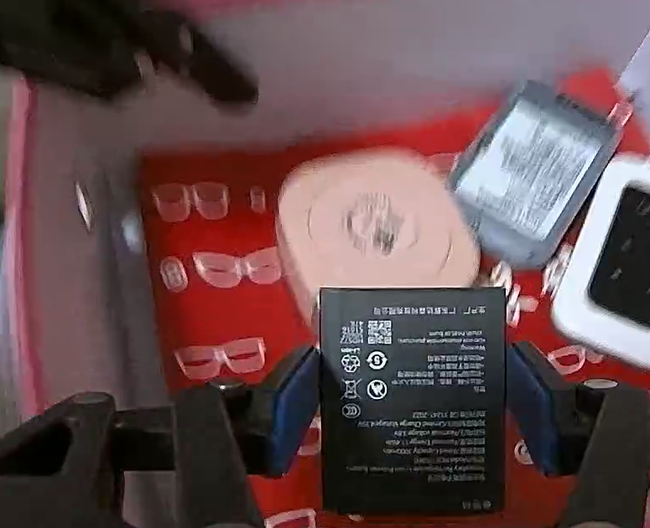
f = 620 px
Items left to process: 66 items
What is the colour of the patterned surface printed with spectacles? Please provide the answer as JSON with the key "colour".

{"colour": "red"}

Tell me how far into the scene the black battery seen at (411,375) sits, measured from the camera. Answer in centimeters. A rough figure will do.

13

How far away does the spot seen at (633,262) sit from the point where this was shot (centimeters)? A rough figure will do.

25

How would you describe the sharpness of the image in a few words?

Somewhat soft and blurry

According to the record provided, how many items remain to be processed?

There are 66 items left to process.

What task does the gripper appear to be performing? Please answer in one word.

Sorting

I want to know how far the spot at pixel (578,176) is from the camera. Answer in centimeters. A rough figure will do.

28

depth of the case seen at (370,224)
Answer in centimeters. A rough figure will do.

25

